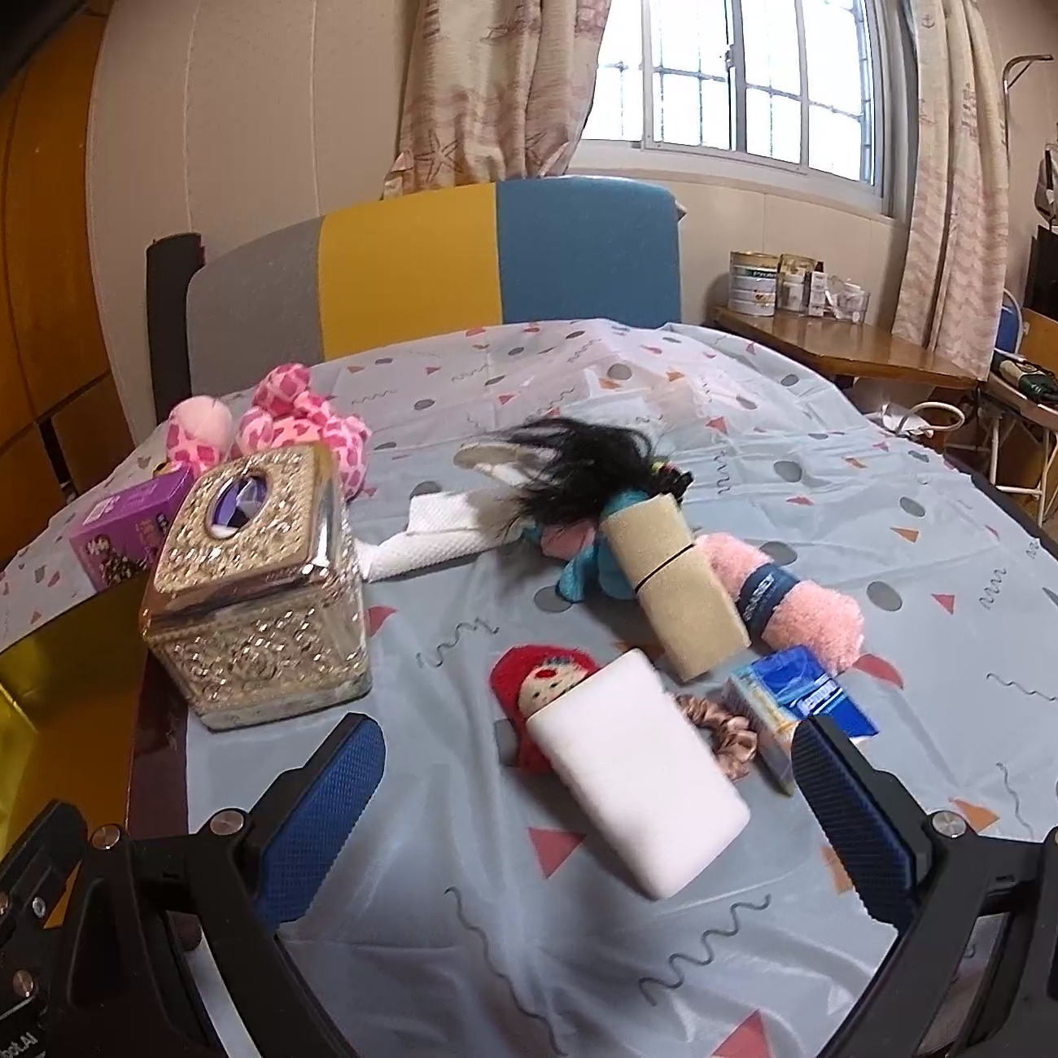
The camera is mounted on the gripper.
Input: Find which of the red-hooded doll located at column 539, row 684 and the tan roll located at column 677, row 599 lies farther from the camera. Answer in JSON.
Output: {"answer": "tan roll"}
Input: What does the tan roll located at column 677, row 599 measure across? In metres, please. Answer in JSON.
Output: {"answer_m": 0.046}
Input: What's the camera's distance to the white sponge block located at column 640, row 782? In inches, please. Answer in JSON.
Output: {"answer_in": 7.4}
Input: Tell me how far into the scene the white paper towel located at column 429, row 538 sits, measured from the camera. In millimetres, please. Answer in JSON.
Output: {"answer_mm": 348}
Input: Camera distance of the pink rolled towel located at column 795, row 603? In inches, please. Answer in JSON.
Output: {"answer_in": 11.0}
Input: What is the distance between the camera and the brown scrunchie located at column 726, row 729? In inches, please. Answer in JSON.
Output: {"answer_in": 9.4}
